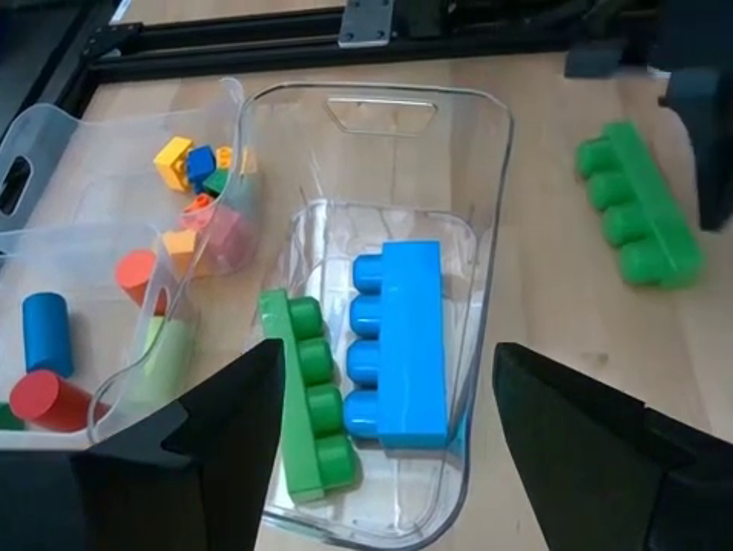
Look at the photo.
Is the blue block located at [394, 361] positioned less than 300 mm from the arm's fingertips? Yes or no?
yes

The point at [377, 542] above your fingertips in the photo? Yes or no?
no

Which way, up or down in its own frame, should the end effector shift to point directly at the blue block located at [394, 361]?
down

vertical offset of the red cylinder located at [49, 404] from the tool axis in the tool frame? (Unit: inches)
down: 4.2 in

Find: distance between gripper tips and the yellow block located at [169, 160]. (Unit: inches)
14.1 in

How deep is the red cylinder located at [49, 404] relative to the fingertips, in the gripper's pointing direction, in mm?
144 mm

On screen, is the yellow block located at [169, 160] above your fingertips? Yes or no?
yes

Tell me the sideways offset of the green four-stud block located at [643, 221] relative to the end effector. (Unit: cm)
right: 19.3 cm

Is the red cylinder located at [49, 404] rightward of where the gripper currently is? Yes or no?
no

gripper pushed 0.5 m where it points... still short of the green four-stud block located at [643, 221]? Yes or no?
no

